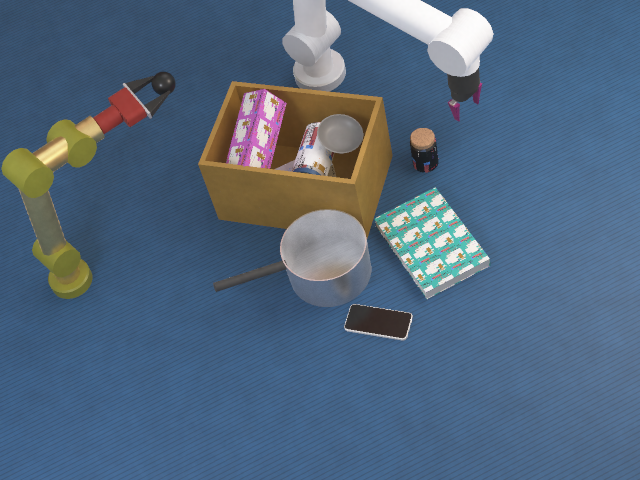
**What is the depth value of the box at x=256, y=130 (centimetres)? Reply in plain English.**
The box at x=256, y=130 lies at roughly 293 centimetres from the camera.

**Next, the distance between the jar at x=424, y=150 and the bowl at x=340, y=133. [centimetres] Reply in plain English.**
The real-world distance between the jar at x=424, y=150 and the bowl at x=340, y=133 is approximately 21 centimetres.

**Distance of the box at x=256, y=130 relative to the book at x=432, y=243 (centimetres)? Reply in plain English.**
The box at x=256, y=130 lies at a distance from the book at x=432, y=243 of about 49 centimetres.

**From where this photo was taken, how far away is the surface at x=91, y=282 (centimetres)? Reply in plain English.**
The surface at x=91, y=282 is at a depth of 304 centimetres.

**What's the z-distance of the bowl at x=340, y=133 from the camera (centimetres)? Reply in plain English.**
The distance from the camera to the bowl at x=340, y=133 is 299 centimetres.

**Judging from the image, how far is the surface at x=609, y=129 from the surface at x=309, y=303 (centimetres)? Reply in plain English.**
The distance of the surface at x=609, y=129 from the surface at x=309, y=303 is about 86 centimetres.

**distance from camera to the book at x=432, y=243 (centimetres)? Reply in plain English.**
The depth of the book at x=432, y=243 is 292 centimetres.

